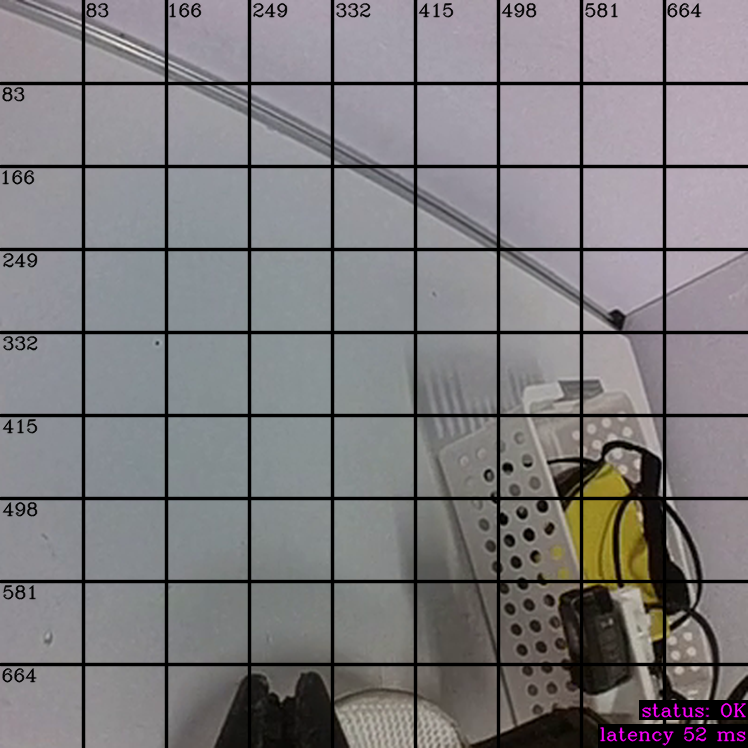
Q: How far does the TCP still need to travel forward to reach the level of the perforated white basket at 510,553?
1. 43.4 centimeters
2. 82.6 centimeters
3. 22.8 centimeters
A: 3. 22.8 centimeters
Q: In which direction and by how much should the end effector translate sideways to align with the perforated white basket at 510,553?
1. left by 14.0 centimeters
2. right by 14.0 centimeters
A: 2. right by 14.0 centimeters
